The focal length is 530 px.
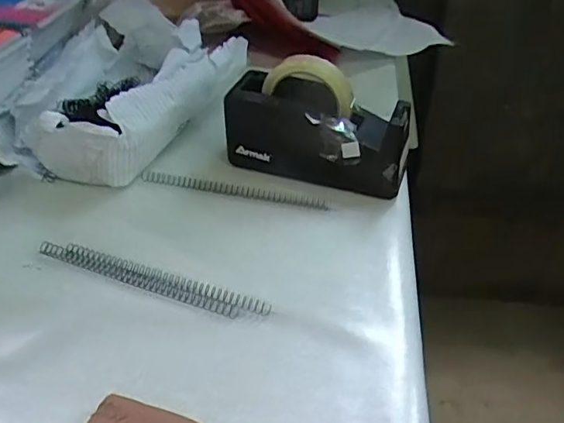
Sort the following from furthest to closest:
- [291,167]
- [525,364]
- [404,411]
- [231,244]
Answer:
[525,364], [291,167], [231,244], [404,411]

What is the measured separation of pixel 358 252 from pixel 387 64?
1.474 ft

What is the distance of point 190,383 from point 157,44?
51.5 centimetres

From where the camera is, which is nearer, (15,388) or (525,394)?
(15,388)

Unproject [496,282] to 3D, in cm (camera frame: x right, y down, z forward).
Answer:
(65.6, 21.7, 159.0)

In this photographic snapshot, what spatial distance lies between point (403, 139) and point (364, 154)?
4.4 cm

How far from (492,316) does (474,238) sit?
26.3 centimetres

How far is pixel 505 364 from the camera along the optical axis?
142.2 centimetres

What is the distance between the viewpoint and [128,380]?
427mm

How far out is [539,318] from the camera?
1.56 meters

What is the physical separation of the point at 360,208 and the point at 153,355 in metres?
0.27

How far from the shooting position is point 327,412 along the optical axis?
40.5 centimetres

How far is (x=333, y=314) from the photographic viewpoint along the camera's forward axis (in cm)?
47.5

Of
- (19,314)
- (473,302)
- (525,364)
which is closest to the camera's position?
(19,314)

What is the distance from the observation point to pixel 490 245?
150.4 cm

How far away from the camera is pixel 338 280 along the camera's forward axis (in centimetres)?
50.6

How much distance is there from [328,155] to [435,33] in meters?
0.41

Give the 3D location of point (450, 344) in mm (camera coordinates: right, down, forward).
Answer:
(468, 369, 1454)

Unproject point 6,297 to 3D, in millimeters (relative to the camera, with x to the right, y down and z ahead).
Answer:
(-247, 78, 497)

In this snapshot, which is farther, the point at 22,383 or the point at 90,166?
the point at 90,166

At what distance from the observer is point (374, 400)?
0.41 metres

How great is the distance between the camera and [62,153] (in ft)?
1.91

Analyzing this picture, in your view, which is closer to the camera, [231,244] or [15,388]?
[15,388]
